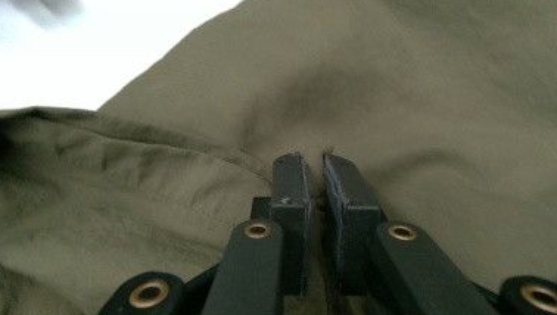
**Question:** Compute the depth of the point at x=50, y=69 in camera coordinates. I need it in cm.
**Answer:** 22.6 cm

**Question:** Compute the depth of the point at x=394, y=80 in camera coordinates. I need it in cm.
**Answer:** 10.9 cm

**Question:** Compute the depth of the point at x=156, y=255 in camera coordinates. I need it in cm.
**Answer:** 9.4 cm

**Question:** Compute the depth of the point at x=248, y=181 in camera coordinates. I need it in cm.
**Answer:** 9.8 cm

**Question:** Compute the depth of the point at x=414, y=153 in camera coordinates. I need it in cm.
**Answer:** 9.7 cm

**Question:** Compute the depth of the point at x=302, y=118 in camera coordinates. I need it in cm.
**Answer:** 10.6 cm

